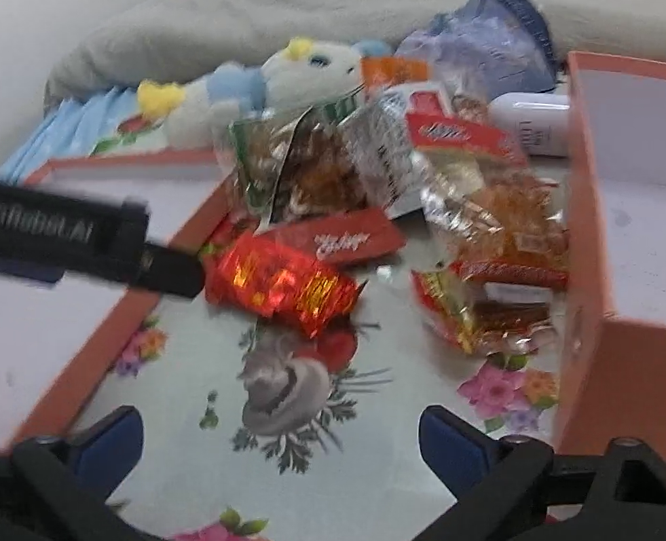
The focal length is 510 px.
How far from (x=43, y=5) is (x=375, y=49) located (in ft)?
4.166

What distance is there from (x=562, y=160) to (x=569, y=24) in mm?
279

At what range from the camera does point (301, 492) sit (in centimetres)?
24.8

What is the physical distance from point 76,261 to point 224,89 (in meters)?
0.400

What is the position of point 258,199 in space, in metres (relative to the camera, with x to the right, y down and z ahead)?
(-0.066, -0.063, 0.444)

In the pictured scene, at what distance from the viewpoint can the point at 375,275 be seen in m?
0.363

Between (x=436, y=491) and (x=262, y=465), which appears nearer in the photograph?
(x=436, y=491)

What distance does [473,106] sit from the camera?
0.416 meters

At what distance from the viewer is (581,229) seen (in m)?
0.260

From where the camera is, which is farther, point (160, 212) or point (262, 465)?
point (160, 212)

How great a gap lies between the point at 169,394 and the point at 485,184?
267 millimetres

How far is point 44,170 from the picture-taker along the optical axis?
57.3 centimetres

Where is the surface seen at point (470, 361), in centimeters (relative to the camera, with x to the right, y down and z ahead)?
(8.4, 5.4, 29.5)

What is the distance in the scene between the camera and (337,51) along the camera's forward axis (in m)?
0.489

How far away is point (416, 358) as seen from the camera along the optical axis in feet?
0.991

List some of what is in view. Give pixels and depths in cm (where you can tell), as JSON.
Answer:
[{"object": "shallow pink lid", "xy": [111, 192]}, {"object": "shiny red foil packet", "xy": [284, 284], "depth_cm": 34.0}]

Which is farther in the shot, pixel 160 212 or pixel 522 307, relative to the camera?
pixel 160 212

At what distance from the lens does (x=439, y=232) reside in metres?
0.340
